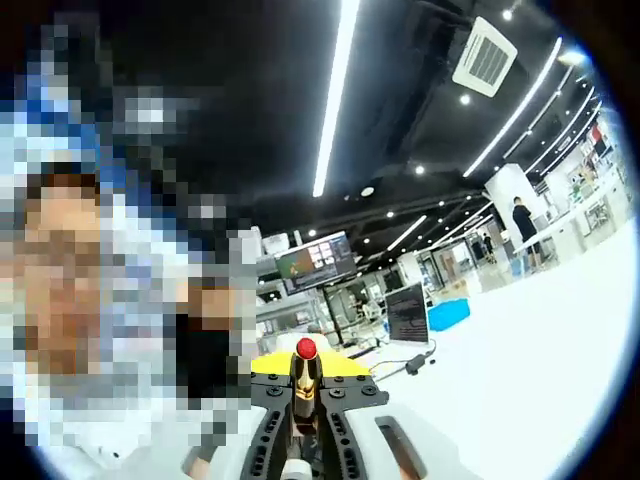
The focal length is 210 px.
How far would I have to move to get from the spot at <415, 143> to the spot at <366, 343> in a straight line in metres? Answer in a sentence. The distance is about 2.83 meters.
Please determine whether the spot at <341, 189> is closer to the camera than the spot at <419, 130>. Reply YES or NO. NO
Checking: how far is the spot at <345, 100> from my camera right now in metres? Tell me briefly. 1.80 meters.
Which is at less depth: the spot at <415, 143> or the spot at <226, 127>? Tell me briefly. Going with the spot at <226, 127>.
